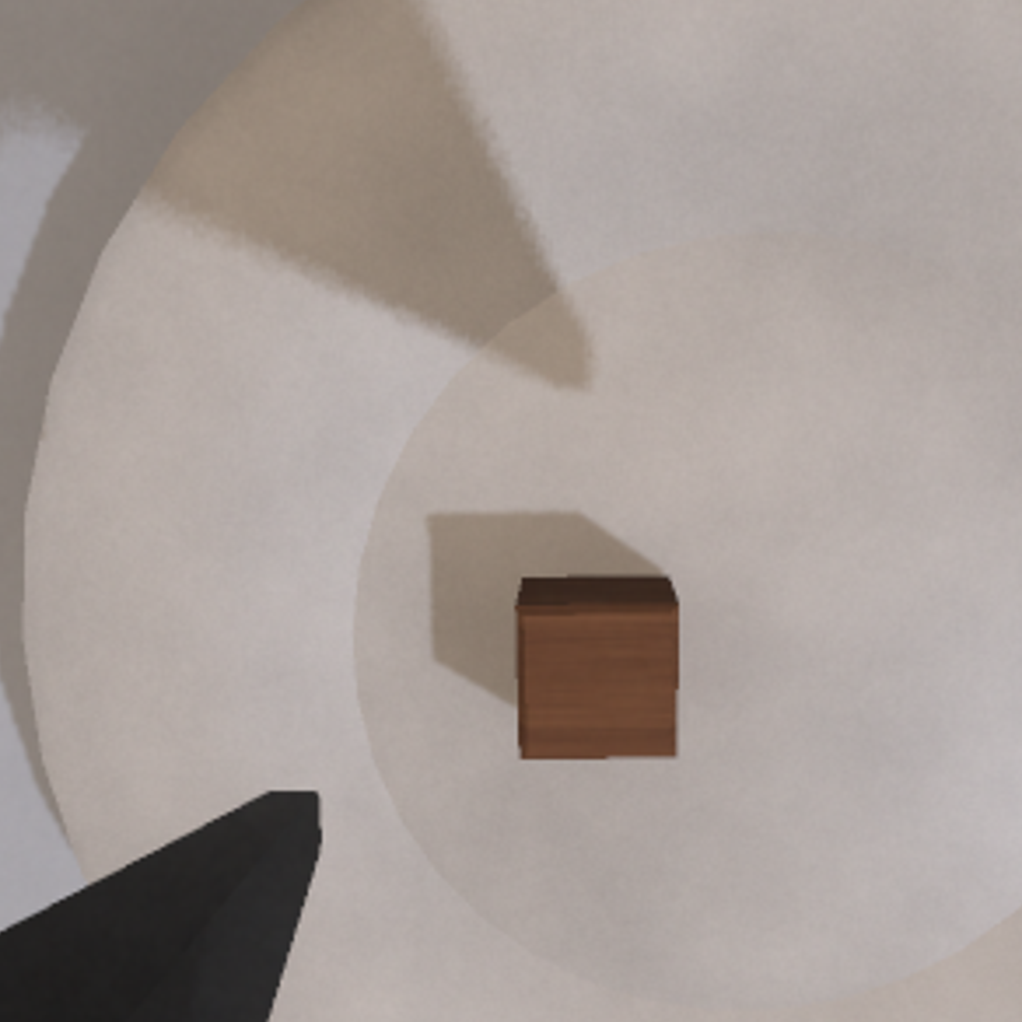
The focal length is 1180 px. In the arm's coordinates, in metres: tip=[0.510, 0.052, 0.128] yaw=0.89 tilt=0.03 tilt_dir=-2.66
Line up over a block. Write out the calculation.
Block: pixel (596, 666)
Spot straight below the gripper: (672, 656)
Error right in the image ~ -0.012 m
Error up in the image ~ -0.002 m
Image right, in the arm's axes = (cos(yaw), sin(yaw)) = (cos(0.89), sin(0.89)) = (0.629, 0.777)
Image up, in the arm's axes = (-sin(yaw), cos(yaw)) = (-0.777, 0.629)
Move = error right * image right + error up * image up = -0.012 * (0.629, 0.777) + (-0.002) * (-0.777, 0.629) = (-0.006, -0.011) m
New position = tip + move = (0.510, 0.052) + (-0.006, -0.011) = (0.504, 0.041) m
Distance to move = sqrt((-0.006)**2 + (-0.011)**2) = 0.013 m
Lined up already (within 0.02 m)? 0.013 < 0.02, so yes
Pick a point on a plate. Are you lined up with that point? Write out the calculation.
Plate: pixel (908, 477)
Spot straight below the gripper: (672, 656)
Error right in the image ~ 0.040 m
Error up in the image ~ 0.025 m
Image right, in the arm's axes = (cos(yaw), sin(yaw)) = (cos(0.89), sin(0.89)) = (0.629, 0.777)
Image up, in the arm's axes = (-sin(yaw), cos(yaw)) = (-0.777, 0.629)
Move = error right * image right + error up * image up = 0.040 * (0.629, 0.777) + 0.025 * (-0.777, 0.629) = (0.006, 0.047) m
New position = tip + move = (0.510, 0.052) + (0.006, 0.047) = (0.516, 0.099) m
Distance to move = sqrt(0.006**2 + 0.047**2) = 0.047 m
Lined up (within 0.02 m)? 0.047 >= 0.02, so no
